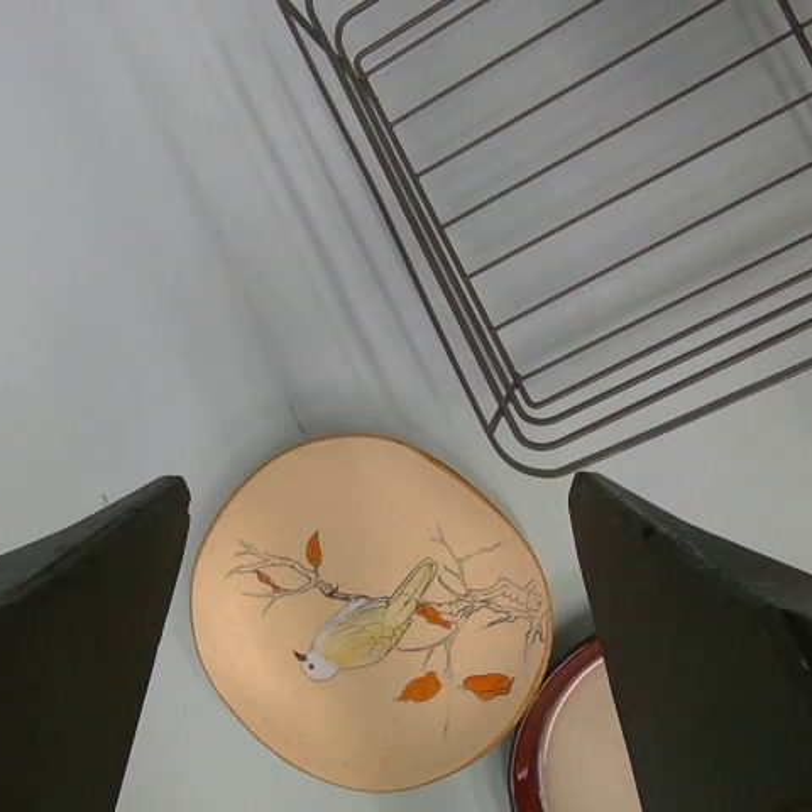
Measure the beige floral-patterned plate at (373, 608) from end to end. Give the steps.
Actual size ≈ 20.2 cm
Edges: (235, 493), (501, 736)
Size in pixels = √((501 − 235)² + (736 − 493)²) = 360 px
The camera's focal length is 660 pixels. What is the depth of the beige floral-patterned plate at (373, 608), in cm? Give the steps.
Depth = focal length × actual size / size in pixels = 660 × 20.2 / 360 = 37.0 cm
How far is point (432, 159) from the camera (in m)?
0.364
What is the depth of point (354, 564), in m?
0.385
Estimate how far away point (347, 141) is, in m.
0.370
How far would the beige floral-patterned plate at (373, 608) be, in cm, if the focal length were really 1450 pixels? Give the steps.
Depth = focal length × actual size / size in pixels = 1450 × 20.2 / 360 = 81.4 cm
